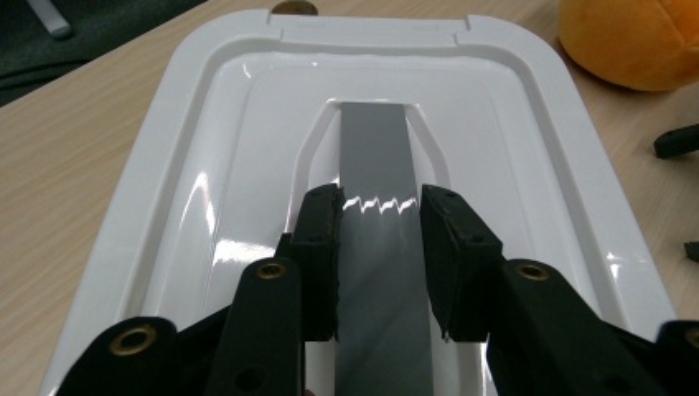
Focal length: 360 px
more distant of the point at x=127, y=35 / the point at x=647, y=109 = point at x=127, y=35
more distant of the point at x=698, y=240 / the point at x=379, y=268 = point at x=698, y=240
more distant of the point at x=136, y=53 / the point at x=23, y=91 = point at x=23, y=91
the point at x=117, y=81 z-depth (inches) = 12.8
d(the point at x=379, y=268, the point at x=117, y=81) (inches) = 13.4
